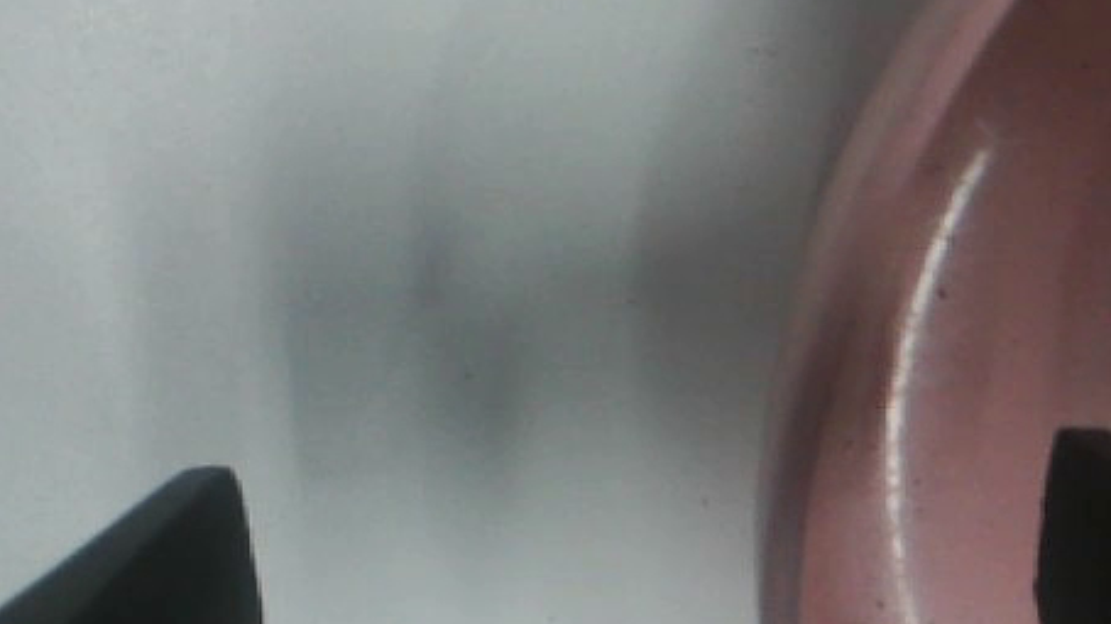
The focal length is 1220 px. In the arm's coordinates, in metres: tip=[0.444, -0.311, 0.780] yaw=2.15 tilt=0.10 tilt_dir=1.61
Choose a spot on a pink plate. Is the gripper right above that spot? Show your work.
Pink plate: pixel (1087, 221)
Where the gripper would land: (607, 432)
Gap right in the image ≈ 0.050 m
Gap up in the image ≈ 0.026 m
Image right, in the arm's axes = (cos(yaw), sin(yaw)) = (cos(2.15), sin(2.15)) = (-0.547, 0.837)
Image up, in the arm's axes = (-sin(yaw), cos(yaw)) = (-0.837, -0.547)
Move = gap right × image right + gap up × image up = 0.050 × (-0.547, 0.837) + 0.026 × (-0.837, -0.547) = (-0.049, 0.028) m
Target = tip + move = (0.444, -0.311) + (-0.049, 0.028) = (0.395, -0.283) m
Distance to move = √((-0.049)² + 0.028²) = 0.056 m
Lined up (within 0.02 m)? 0.056 ≥ 0.02, so no
